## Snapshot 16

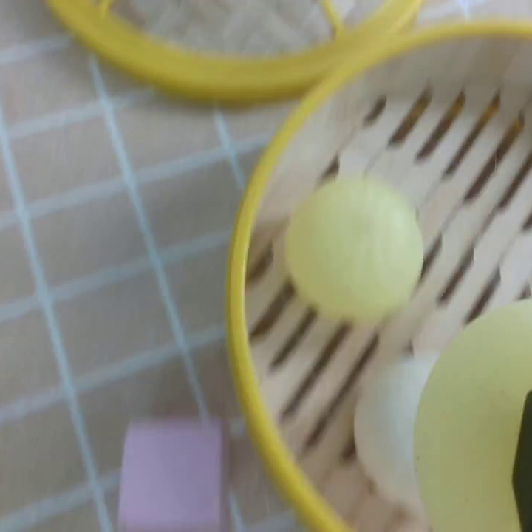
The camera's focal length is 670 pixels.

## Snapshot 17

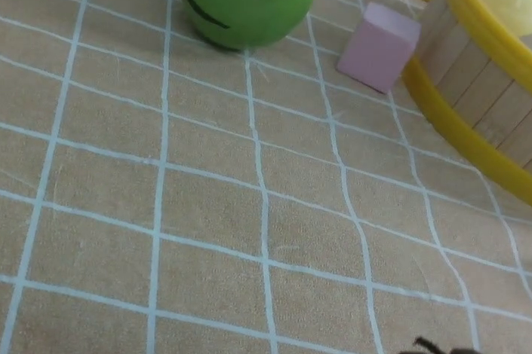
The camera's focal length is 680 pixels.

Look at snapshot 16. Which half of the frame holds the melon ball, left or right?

right

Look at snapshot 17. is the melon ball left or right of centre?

right

